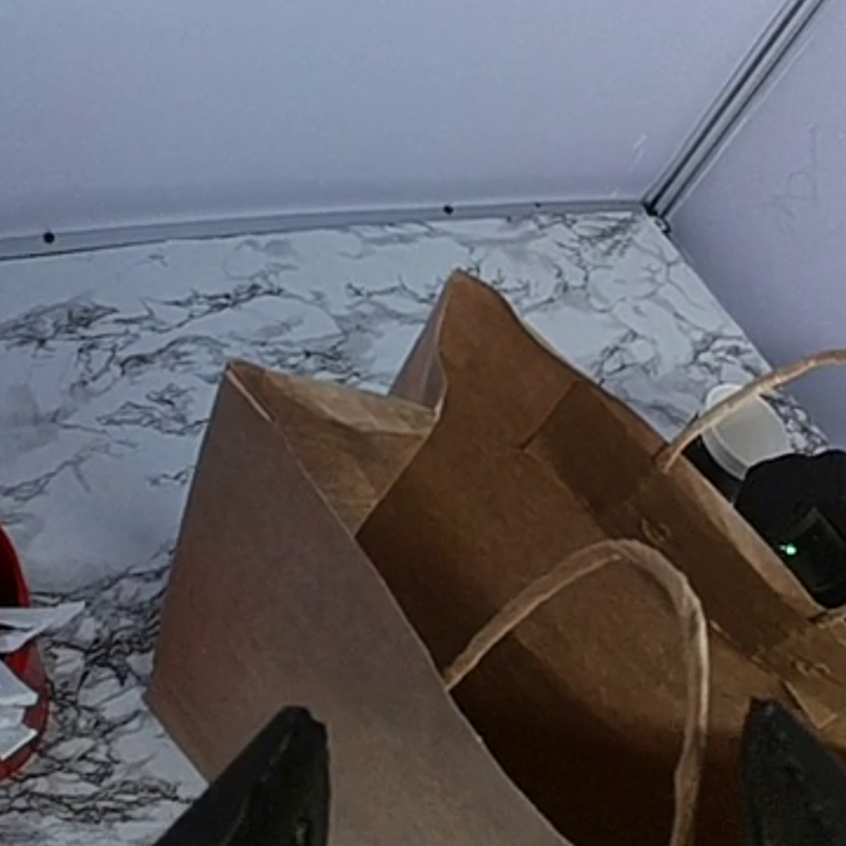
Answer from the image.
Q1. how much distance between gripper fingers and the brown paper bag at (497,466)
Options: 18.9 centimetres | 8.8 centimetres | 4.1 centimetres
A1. 18.9 centimetres

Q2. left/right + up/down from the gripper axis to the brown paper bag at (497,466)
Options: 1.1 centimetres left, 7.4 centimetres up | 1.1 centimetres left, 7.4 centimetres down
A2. 1.1 centimetres left, 7.4 centimetres down

